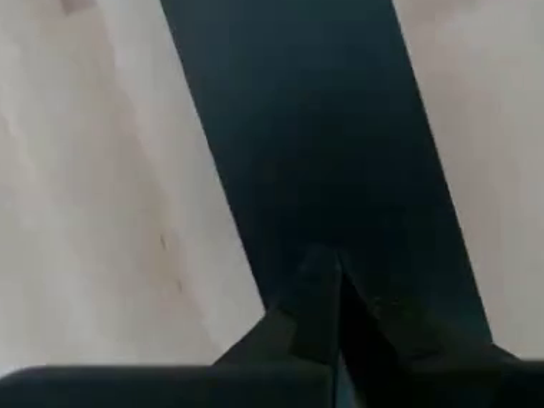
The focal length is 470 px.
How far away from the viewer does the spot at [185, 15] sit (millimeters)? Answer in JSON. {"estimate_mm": 113}
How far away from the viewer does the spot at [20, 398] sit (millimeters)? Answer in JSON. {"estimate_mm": 36}
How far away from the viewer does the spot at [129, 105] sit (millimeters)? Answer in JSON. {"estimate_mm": 156}
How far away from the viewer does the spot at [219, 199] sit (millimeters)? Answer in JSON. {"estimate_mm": 156}
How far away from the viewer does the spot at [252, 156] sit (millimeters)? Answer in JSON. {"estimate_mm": 109}
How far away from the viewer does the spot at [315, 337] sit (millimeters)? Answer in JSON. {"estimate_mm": 64}
